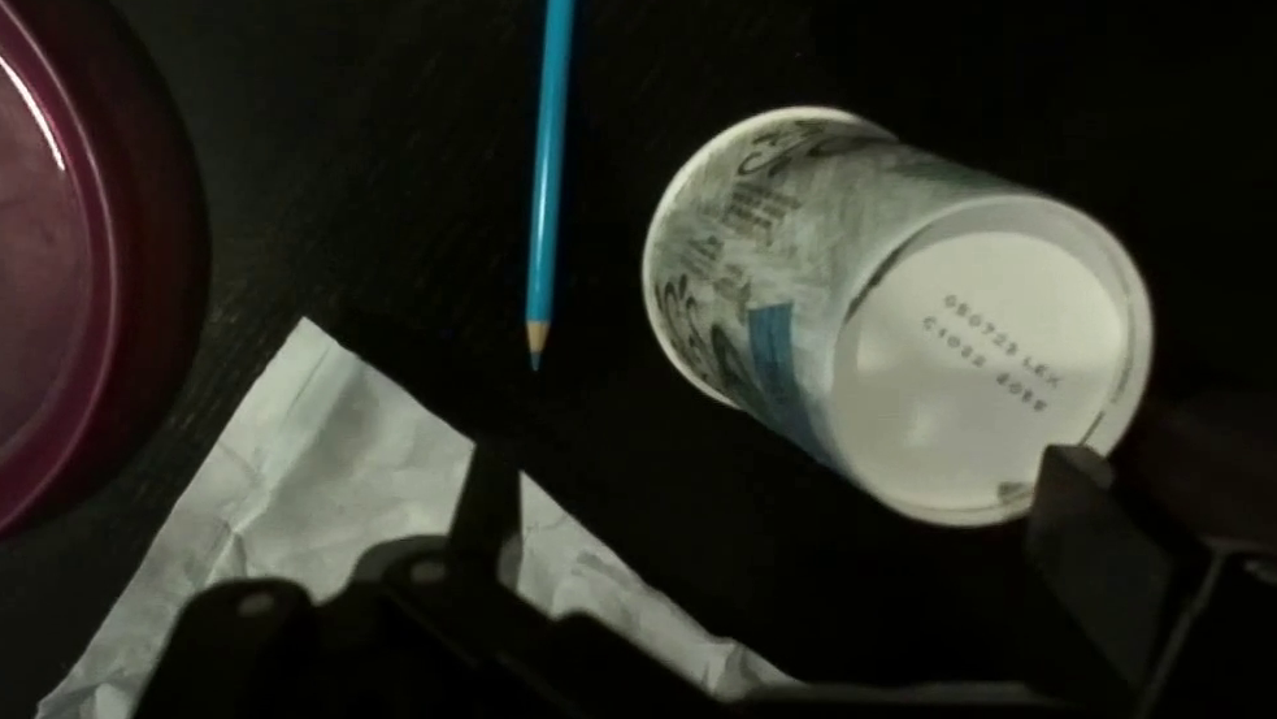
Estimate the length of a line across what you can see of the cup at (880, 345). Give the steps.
Actual size: about 6.0 cm
Endpoints: (829, 467), (957, 164)
Size in the image = sqrt((957 - 829)^2 + (467 - 164)^2) = 329 px
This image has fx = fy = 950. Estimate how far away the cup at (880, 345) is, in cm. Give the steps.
Depth = focal length * actual size / size in the image = 950 * 6.0 / 329 = 17.3 cm
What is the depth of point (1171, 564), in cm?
12.5
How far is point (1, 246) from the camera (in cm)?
24.8
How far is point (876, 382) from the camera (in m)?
0.166
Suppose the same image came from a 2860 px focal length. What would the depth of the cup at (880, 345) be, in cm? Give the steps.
Depth = focal length * actual size / size in the image = 2860 * 6.0 / 329 = 52.2 cm
